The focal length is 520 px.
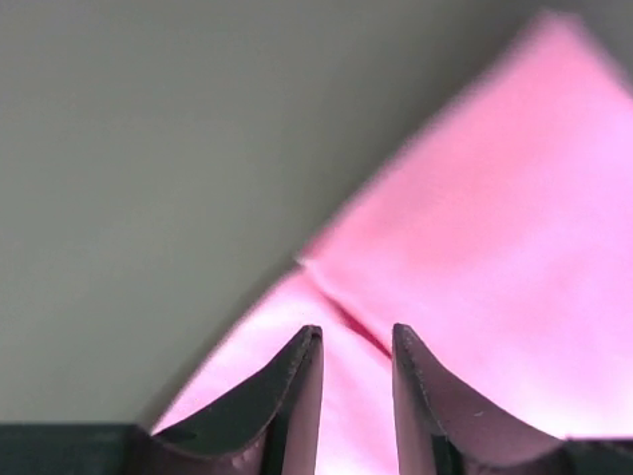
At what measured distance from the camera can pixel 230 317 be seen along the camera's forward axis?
197 mm

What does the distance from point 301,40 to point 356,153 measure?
0.038 m

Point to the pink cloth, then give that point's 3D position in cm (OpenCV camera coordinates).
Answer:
(546,242), at (7.5, 0.2, 16.5)

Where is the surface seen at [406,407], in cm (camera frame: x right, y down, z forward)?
(1.6, 3.1, 9.3)

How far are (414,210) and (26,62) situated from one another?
13.8cm

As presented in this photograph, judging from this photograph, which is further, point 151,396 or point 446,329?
point 151,396

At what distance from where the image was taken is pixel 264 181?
18.0cm

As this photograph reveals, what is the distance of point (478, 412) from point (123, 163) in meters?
0.151

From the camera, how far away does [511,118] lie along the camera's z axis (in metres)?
0.155

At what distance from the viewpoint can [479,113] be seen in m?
0.156

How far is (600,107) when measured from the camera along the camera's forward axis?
0.150 meters

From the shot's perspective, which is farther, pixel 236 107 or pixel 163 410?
pixel 163 410

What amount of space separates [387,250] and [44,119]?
126mm

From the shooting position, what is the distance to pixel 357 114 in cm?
16.8

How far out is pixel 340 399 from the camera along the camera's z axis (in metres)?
0.199

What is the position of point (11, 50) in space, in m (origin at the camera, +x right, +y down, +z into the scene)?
(-0.101, -0.062, 0.184)

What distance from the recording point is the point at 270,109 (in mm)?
173

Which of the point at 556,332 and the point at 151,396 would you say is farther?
the point at 151,396
